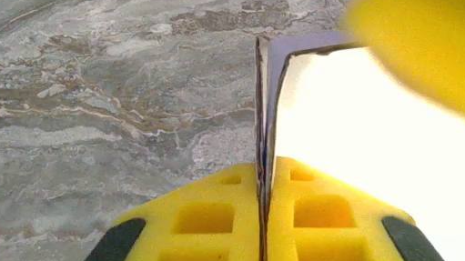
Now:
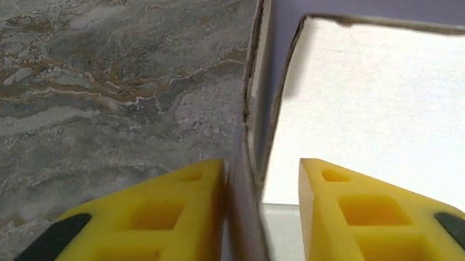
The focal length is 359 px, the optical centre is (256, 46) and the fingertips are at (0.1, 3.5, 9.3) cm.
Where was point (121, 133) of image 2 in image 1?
[139, 161]
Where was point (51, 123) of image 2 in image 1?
[75, 141]
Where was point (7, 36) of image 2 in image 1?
[48, 52]
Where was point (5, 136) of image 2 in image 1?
[30, 146]
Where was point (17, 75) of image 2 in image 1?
[51, 90]
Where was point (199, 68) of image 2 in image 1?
[220, 111]
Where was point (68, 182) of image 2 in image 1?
[82, 201]
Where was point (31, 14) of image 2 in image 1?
[73, 35]
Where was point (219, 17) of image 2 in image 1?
[244, 66]
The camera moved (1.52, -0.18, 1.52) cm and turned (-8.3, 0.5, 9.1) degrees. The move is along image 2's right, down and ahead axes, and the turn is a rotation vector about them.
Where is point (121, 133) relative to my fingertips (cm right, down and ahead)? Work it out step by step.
Match in image 1: (139, 161)
Lens distortion: small
With the camera's turn undone = (139, 161) rotated by (8.3, -0.5, -9.1) degrees = (155, 123)
Parallax in x = 155 - 121 = 34 px
Pixels from centre = 155 - 256 = -101 px
Depth = (focal length * move right - pixels from centre * move ahead) / parallax = (359 * 1.52 - (-101) * 1.52) / 34 = (545.68 - (-153.52)) / 34 = 699.2 / 34 = 20.6 cm
Right of the camera = (x - centre x) * depth / focal length = (121 - 256) * 20.6 / 359 = -7.7 cm
Down from the camera = (y - centre y) * depth / focal length = (133 - 46) * 20.6 / 359 = 5.0 cm
From the fingertips = (right, down, depth) - fingertips = (-7.7, 5.0, 20.6) - (0.1, 3.5, 9.3) = (-7.8, 1.5, 11.3) cm
Between the fingers? no
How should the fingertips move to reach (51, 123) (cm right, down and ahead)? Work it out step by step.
Match in image 1: (75, 141)
Lens distortion: small
With the camera's turn undone = (75, 141) rotated by (8.3, -0.5, -9.1) degrees = (90, 114)
Parallax in x = 90 - 51 = 39 px
Pixels from centre = 90 - 256 = -166 px
Depth = (focal length * move right - pixels from centre * move ahead) / parallax = (359 * 1.52 - (-166) * 1.52) / 39 = (545.68 - (-252.32)) / 39 = 798 / 39 = 20.5 cm
Right of the camera: about -11.9 cm
Down from the camera: about 4.5 cm
From the fingertips = (right, down, depth) - fingertips = (-11.9, 4.5, 20.5) - (0.1, 3.5, 9.3) = (-12.0, 1.0, 11.2) cm
Between the fingers? no
